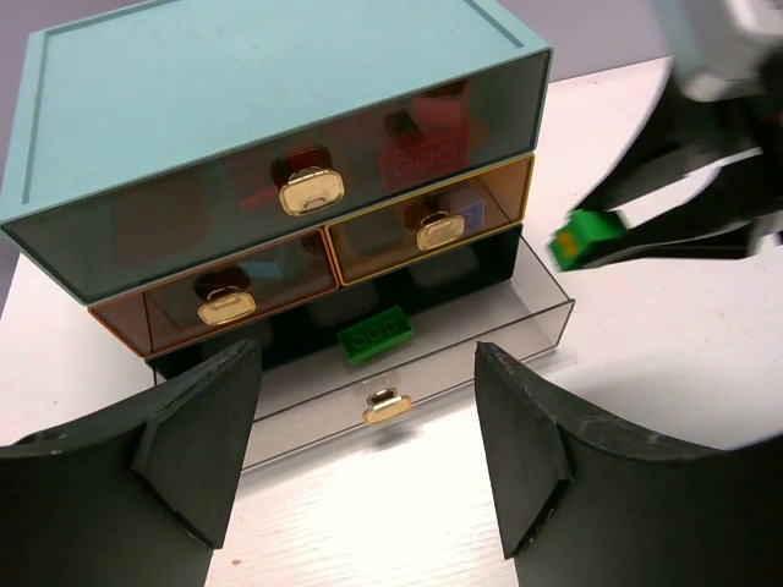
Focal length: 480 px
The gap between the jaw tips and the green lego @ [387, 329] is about 11 inches.
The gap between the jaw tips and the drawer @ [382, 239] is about 9 inches.
